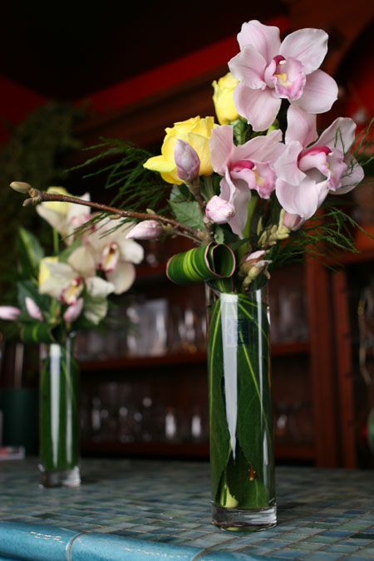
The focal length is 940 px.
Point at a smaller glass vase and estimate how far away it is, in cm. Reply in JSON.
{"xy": [59, 415], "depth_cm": 138.8}
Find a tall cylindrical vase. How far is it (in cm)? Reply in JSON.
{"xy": [240, 410], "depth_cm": 101.8}
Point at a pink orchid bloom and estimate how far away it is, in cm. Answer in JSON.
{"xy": [280, 72], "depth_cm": 103.1}
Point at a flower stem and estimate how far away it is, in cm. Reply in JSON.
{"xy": [116, 211], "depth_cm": 107.5}
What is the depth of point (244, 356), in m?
1.031
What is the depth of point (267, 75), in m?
1.026
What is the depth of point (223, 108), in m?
1.099
